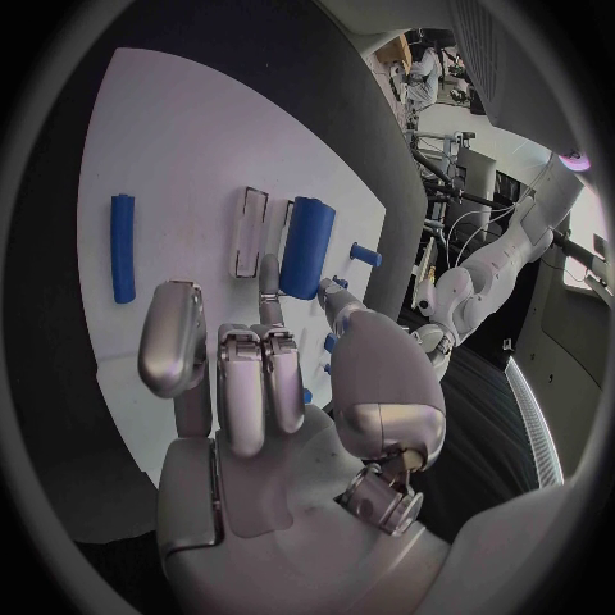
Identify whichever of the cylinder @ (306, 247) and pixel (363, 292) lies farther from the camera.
Pixel (363, 292)
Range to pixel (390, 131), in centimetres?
About 22.3 centimetres
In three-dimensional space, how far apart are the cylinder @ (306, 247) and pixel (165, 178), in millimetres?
About 103 millimetres
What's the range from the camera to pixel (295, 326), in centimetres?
About 21.1 centimetres
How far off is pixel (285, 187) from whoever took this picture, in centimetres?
About 14.0 centimetres
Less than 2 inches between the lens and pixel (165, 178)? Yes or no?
No
